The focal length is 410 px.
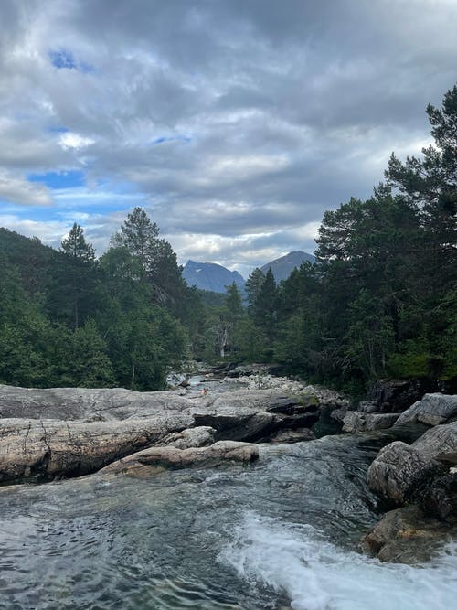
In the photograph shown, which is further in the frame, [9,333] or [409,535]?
[9,333]

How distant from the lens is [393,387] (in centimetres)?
2959

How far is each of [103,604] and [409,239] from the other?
1190 inches

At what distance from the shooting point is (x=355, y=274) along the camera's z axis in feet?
139

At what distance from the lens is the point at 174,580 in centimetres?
873

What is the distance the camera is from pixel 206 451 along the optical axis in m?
17.6

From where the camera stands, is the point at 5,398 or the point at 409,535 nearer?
the point at 409,535

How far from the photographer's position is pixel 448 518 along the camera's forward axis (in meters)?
10.1

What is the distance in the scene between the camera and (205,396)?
25.9 m

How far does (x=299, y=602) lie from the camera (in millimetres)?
7746

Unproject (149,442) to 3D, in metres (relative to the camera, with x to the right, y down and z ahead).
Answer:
(-3.66, 6.35, 18.86)

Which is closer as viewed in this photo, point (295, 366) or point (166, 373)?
point (166, 373)

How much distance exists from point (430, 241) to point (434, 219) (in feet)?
9.94

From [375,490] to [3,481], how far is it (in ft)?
44.4

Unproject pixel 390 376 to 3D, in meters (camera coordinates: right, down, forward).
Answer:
(12.73, 5.59, 31.94)

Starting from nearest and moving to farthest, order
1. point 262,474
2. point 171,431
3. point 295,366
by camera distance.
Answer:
point 262,474 → point 171,431 → point 295,366

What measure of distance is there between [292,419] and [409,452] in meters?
12.5

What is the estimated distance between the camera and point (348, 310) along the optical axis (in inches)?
1548

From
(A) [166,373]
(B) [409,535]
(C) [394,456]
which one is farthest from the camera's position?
(A) [166,373]

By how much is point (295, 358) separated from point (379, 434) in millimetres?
32229

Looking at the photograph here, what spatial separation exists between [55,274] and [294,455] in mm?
37838

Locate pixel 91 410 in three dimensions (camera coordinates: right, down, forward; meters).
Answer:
(-7.45, 5.73, 22.20)

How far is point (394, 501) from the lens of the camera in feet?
41.1
